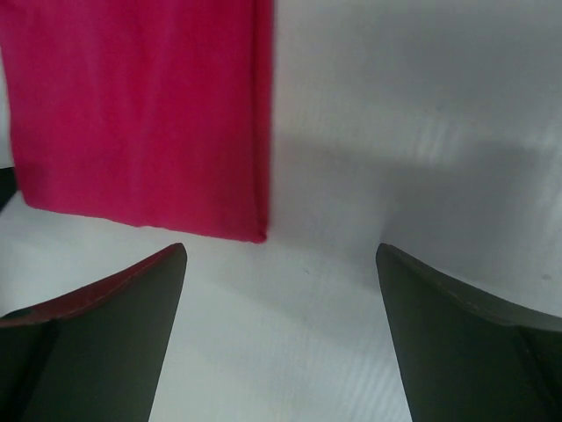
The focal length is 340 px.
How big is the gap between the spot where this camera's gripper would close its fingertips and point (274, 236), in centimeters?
3.2

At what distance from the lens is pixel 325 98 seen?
0.501 ft

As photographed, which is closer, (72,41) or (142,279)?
(142,279)

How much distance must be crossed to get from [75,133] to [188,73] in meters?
0.104

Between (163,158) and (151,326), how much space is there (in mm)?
113

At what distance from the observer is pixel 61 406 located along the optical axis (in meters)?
0.071

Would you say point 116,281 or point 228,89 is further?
point 228,89

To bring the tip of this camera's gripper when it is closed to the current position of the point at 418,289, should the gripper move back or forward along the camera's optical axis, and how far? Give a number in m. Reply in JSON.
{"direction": "back", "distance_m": 0.044}

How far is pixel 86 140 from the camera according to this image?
0.223 metres

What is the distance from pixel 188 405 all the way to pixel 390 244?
7.69 inches

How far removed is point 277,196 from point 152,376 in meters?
0.097

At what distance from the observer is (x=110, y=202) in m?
0.228

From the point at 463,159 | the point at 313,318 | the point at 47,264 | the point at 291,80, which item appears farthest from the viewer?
the point at 47,264

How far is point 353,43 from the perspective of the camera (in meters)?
0.142

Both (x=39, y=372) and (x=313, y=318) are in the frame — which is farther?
(x=313, y=318)

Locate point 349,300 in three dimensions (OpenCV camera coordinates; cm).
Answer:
(3.3, 4.2, 16.8)

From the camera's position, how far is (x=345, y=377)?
7.05 inches

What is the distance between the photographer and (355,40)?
14.2cm

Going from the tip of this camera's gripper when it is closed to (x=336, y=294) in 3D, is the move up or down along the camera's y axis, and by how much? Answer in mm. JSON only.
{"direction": "down", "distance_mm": 22}

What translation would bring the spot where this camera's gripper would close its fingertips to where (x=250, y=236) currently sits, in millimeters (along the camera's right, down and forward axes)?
(-15, -6, 34)

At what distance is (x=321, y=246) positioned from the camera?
16.9cm

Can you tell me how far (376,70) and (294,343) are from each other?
0.143 metres

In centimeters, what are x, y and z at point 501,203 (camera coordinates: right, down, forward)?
(8.4, -0.5, 13.0)

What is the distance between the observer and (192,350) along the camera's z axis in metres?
0.230

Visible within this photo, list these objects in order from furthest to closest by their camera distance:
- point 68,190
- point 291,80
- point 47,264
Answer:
point 47,264 → point 68,190 → point 291,80

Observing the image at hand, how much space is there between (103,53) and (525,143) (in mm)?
219

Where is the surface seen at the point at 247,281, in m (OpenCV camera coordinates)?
(-0.020, 0.038, 0.195)
